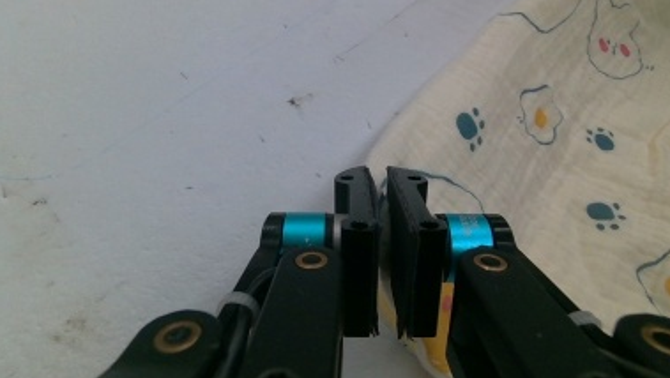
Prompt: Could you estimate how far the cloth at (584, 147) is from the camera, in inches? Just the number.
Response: 7.4

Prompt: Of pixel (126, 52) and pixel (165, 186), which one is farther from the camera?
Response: pixel (126, 52)

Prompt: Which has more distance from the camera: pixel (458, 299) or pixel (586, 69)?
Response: pixel (586, 69)

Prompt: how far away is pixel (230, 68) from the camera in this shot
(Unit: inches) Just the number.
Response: 7.8

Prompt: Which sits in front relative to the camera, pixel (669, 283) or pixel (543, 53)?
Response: pixel (669, 283)

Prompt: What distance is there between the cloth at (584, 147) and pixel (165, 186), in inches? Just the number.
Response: 7.8

